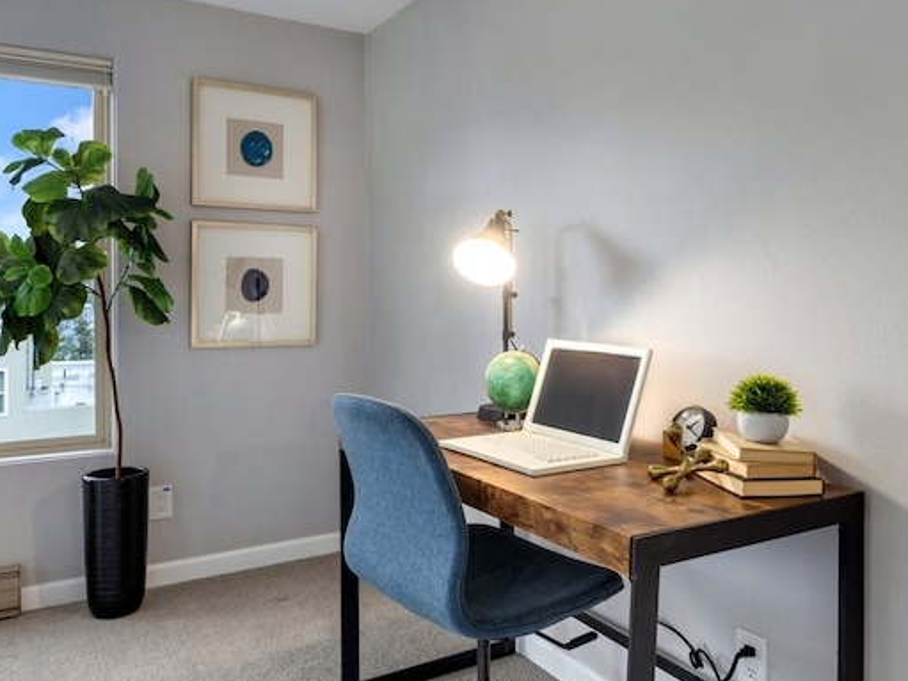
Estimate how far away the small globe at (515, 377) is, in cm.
227.1
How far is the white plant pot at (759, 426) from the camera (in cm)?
158.9
